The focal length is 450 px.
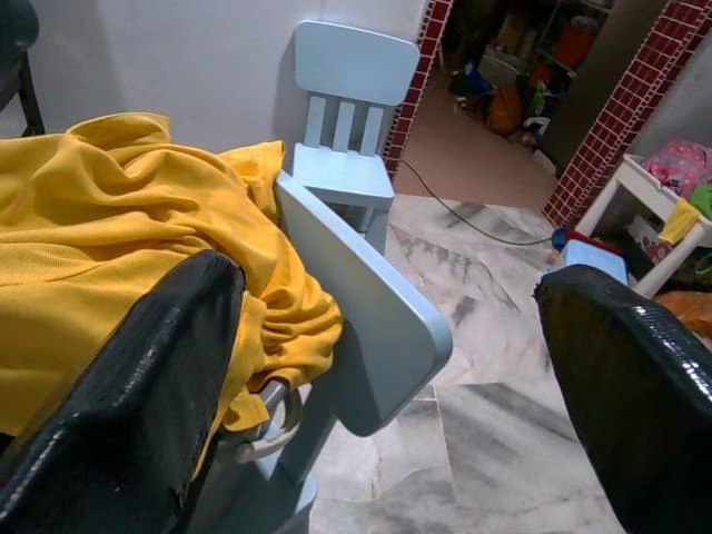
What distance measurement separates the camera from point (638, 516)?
0.071 meters

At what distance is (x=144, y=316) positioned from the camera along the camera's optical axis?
6.9cm

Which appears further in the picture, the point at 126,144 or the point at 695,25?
the point at 695,25

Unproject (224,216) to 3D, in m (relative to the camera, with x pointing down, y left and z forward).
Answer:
(-0.043, 0.123, 0.424)

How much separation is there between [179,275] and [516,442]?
1164 millimetres

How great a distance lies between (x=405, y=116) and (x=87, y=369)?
1467mm

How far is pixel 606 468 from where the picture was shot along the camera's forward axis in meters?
0.077

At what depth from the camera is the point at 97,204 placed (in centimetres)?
33.2

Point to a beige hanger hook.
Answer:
[272,428]

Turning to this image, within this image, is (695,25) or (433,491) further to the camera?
(695,25)

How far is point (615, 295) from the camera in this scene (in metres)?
0.078

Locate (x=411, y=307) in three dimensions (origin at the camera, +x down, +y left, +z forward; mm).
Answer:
(41, -51, 419)

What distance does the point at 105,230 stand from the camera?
32.0 cm

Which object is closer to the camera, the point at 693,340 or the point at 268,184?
the point at 693,340

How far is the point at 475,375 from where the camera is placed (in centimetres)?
120.3

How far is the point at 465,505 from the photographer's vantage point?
0.945 meters

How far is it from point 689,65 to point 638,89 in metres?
0.152

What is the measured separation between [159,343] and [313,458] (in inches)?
22.65
